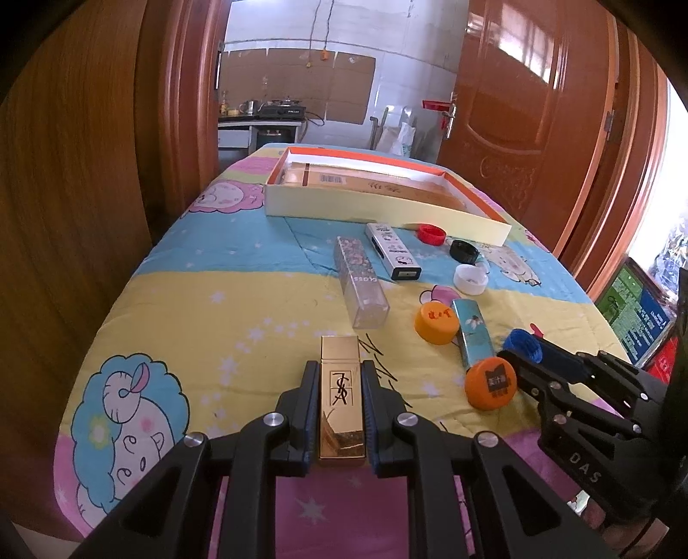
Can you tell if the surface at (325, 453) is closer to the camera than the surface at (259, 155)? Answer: Yes.
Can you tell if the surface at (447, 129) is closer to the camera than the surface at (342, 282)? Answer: No.
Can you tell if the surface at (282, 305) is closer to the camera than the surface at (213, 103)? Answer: Yes.
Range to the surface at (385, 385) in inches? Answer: 5.2 inches.
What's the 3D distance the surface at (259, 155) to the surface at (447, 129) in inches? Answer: 39.5 inches.
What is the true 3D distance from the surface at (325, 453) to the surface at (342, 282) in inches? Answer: 4.7 inches.
